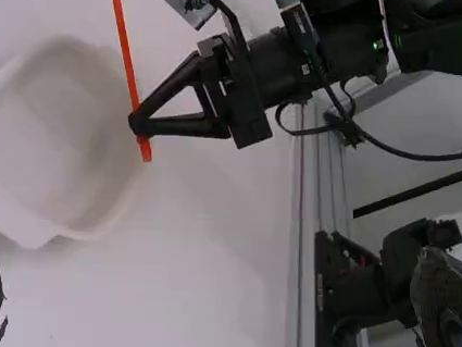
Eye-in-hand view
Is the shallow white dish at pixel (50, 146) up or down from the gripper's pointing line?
It's down in the gripper's frame.
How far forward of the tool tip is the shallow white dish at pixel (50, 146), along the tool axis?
Looks like 259 millimetres.
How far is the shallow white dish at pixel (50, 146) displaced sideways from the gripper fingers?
It's 140 millimetres left.
